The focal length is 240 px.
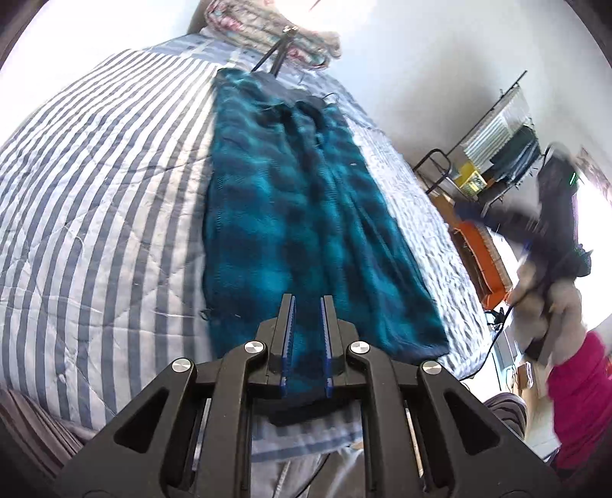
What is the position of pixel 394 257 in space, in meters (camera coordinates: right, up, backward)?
(0.122, -0.019, -0.313)

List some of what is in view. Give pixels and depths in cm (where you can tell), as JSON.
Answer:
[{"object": "orange crate", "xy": [482, 260], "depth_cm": 148.8}, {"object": "clothes rack", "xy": [497, 153], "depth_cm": 173.0}, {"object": "striped bed quilt", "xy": [95, 191]}, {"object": "pink sleeve", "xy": [583, 392]}]

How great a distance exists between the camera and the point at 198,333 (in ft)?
0.530

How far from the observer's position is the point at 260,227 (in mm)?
217

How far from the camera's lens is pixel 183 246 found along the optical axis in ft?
0.640

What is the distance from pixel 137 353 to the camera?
0.122 meters

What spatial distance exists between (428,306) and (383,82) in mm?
1933

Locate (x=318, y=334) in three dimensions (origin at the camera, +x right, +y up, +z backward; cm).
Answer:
(0.9, -7.6, -18.6)

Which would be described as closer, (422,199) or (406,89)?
(422,199)

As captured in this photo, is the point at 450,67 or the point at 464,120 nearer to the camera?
the point at 450,67

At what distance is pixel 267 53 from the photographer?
0.553 m

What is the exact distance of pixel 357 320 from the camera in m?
0.203

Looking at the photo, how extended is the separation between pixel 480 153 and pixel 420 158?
70.3 cm

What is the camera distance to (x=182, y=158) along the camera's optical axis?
9.61 inches

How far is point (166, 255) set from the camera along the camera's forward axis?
0.180 m

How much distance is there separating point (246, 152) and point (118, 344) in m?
0.248

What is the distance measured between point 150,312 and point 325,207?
0.699 feet

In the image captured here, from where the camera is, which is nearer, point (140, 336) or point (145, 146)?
point (140, 336)
